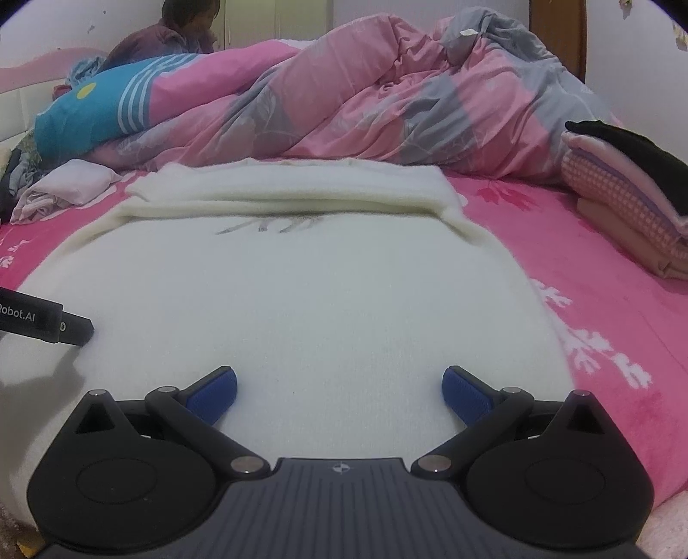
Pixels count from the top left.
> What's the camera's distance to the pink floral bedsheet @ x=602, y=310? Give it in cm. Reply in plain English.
The pink floral bedsheet @ x=602, y=310 lies at roughly 19.6 centimeters from the camera.
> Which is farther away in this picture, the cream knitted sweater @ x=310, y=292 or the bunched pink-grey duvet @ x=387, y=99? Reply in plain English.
Looking at the cream knitted sweater @ x=310, y=292 and the bunched pink-grey duvet @ x=387, y=99, the one further back is the bunched pink-grey duvet.
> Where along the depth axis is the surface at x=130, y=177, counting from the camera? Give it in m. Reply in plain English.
The surface at x=130, y=177 has a depth from the camera of 0.535 meters.
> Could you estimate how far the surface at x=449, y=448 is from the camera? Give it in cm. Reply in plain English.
The camera is separated from the surface at x=449, y=448 by 6.3 centimeters.
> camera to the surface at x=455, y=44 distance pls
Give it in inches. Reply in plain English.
Along the camera's viewing axis, the surface at x=455, y=44 is 19.6 inches out.
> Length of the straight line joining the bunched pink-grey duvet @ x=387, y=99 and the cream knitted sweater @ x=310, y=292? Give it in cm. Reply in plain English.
A straight line from the bunched pink-grey duvet @ x=387, y=99 to the cream knitted sweater @ x=310, y=292 would be 45.5 centimeters long.
